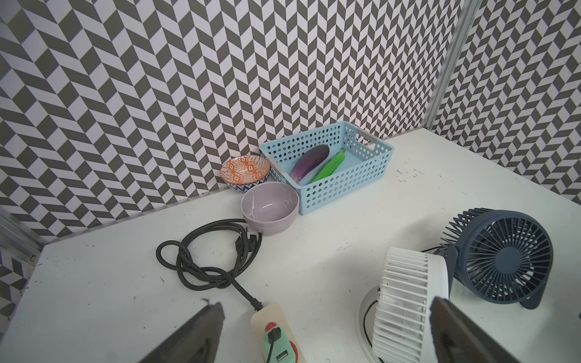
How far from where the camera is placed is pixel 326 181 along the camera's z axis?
428 millimetres

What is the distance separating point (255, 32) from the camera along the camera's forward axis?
409 millimetres

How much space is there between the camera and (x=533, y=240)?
0.880ft

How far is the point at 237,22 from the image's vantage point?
0.386 m

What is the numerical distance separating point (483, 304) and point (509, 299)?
0.051 meters

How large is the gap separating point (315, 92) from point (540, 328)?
592mm

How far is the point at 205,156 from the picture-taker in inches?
19.10

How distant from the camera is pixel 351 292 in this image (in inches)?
13.23

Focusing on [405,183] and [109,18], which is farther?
[405,183]

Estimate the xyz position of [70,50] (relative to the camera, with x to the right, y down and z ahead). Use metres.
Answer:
(-0.350, -0.197, 0.308)

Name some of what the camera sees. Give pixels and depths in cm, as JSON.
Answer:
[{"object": "green adapter", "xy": [276, 342], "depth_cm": 24.7}]

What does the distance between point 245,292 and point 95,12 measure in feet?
1.463

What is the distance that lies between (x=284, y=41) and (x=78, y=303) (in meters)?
0.583

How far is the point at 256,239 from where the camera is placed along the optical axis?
1.287 feet

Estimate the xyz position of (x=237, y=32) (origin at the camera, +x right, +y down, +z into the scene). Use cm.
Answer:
(-12.7, -28.7, 39.4)

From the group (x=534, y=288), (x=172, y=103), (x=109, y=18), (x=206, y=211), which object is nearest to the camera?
(x=534, y=288)

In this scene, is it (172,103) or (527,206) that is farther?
(527,206)

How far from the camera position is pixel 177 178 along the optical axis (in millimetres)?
480
